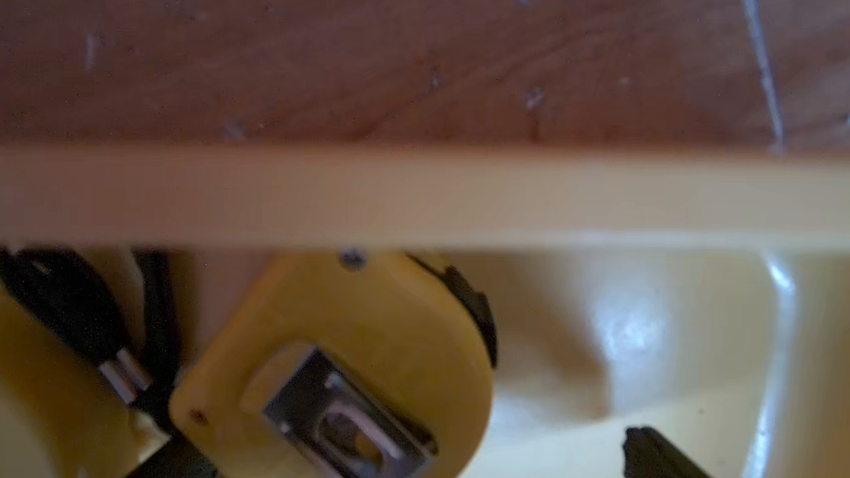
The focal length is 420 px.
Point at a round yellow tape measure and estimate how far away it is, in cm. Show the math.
Position in the image: (432, 368)
Opposite edges: (241, 302), (461, 470)
Size in pixels = √((461 − 241)² + (470 − 302)²) = 277 px
Physical size ≈ 5.4 cm
Distance from the camera = focal length × physical size / size in pixels = 420 × 5.4 / 277 = 8.2 cm
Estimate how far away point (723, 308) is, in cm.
10.0
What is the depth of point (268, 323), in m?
0.079
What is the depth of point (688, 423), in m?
0.109
